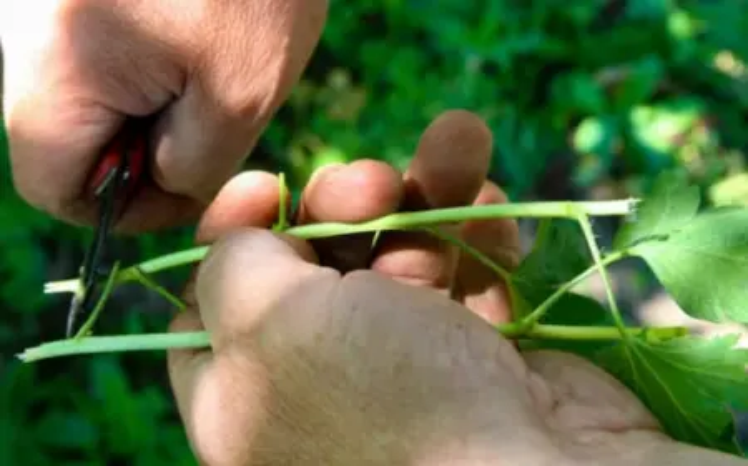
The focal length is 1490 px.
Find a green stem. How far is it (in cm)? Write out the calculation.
Pixel: (203, 338)
Endpoints: (24, 353), (687, 328)
Apparent size = √((687 − 24)² + (353 − 328)²) = 663 px
True size ≈ 19.2 cm
Distance = focal length × true size ÷ apparent size = 1490 × 19.2 ÷ 663 = 43.1 cm
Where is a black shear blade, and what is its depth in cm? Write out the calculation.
Pixel: (97, 247)
Endpoints: (72, 335), (123, 157)
Apparent size = √((123 − 72)² + (335 − 157)²) = 185 px
True size ≈ 5.6 cm
Distance = focal length × true size ÷ apparent size = 1490 × 5.6 ÷ 185 = 45.1 cm
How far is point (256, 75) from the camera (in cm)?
46.0
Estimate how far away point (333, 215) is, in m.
0.438
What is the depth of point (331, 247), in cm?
45.0
